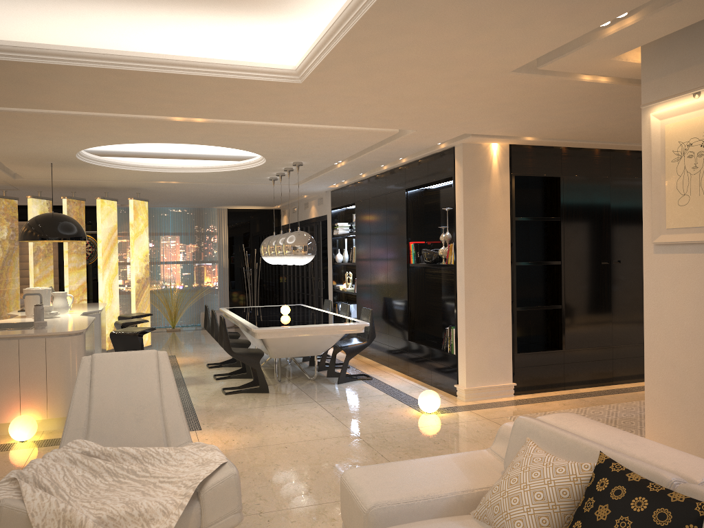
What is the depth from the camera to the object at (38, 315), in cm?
565.9
